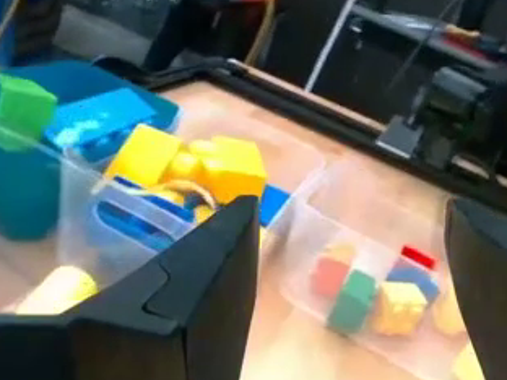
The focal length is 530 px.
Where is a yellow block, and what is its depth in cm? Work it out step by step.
Location: (402, 304)
Endpoints: (376, 308), (424, 308)
Apparent span = 424 − 376 = 48 px
Real span ≈ 3.3 cm
Depth = focal length × real span / apparent span = 530 × 3.3 / 48 = 36.4 cm
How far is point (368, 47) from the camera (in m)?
1.159
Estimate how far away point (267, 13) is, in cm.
264.5
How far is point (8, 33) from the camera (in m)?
2.707
